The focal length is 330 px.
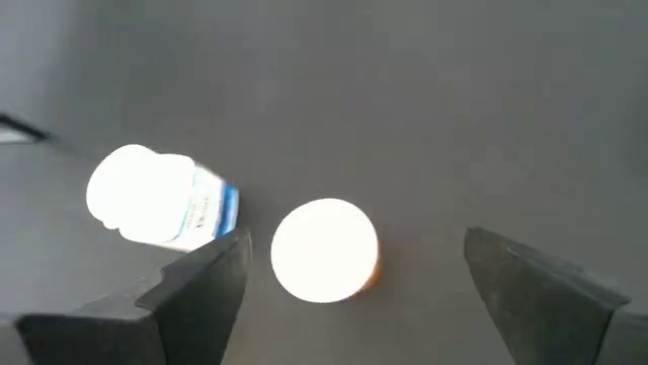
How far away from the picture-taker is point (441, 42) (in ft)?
0.80

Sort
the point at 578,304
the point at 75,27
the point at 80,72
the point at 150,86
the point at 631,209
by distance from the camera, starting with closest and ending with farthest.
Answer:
the point at 578,304 → the point at 631,209 → the point at 150,86 → the point at 80,72 → the point at 75,27

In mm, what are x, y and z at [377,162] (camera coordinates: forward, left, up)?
(224, -34, 16)

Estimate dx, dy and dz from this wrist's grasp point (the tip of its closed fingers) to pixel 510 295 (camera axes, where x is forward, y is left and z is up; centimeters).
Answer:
(-2.7, -3.6, -0.9)

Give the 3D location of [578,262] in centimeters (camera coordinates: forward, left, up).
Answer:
(17.9, -13.9, -4.2)

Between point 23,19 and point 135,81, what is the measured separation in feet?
0.68

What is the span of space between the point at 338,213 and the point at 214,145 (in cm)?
14.9

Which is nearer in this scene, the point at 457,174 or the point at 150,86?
the point at 457,174

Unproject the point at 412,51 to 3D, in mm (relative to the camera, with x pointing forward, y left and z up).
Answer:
(246, -65, 101)

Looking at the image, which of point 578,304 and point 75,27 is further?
point 75,27

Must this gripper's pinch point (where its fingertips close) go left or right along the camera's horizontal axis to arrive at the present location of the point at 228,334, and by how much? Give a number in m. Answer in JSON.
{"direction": "left", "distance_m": 0.037}

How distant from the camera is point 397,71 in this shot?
0.24 m

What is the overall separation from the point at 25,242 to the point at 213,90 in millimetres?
200

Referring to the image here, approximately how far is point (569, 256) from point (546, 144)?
69 mm

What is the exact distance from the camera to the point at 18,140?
1.008ft

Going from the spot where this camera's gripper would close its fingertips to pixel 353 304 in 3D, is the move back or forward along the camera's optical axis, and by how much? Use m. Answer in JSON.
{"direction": "forward", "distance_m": 0.088}

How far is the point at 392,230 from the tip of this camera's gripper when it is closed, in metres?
0.10

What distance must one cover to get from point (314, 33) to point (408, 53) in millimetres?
81

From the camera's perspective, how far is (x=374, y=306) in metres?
0.20

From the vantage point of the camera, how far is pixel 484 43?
235 millimetres

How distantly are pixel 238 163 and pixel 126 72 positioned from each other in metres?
0.17

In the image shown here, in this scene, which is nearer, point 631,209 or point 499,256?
point 499,256

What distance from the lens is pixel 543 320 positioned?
72 mm

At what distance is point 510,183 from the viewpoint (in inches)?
7.90

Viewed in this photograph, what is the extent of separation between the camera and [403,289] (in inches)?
7.67

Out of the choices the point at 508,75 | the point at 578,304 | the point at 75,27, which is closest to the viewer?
the point at 578,304

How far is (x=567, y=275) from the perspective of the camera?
6.9cm
